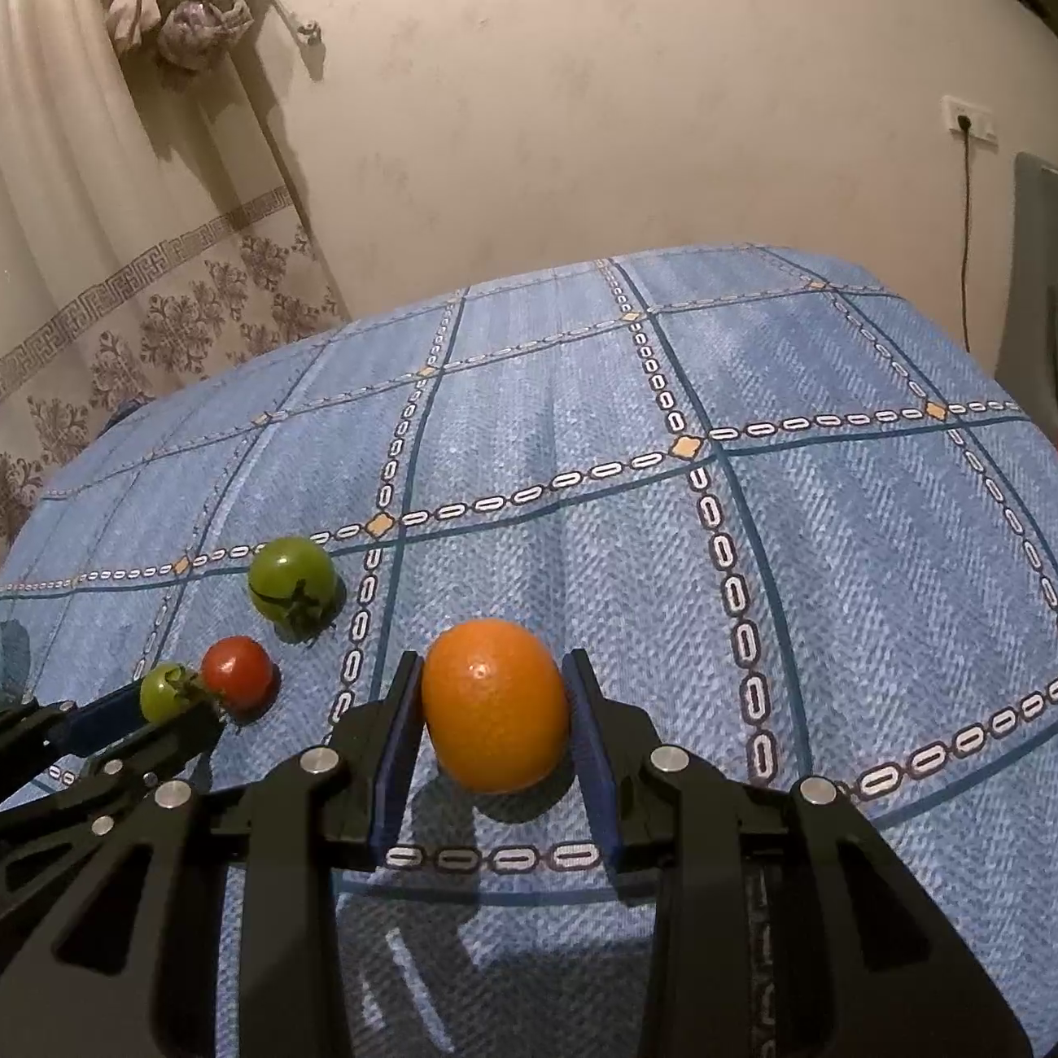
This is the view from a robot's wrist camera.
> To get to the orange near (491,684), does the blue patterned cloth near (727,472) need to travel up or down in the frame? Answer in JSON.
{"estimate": "down"}
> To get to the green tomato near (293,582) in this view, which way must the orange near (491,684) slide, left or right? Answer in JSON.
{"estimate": "left"}
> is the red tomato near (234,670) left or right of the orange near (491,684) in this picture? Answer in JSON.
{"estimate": "left"}
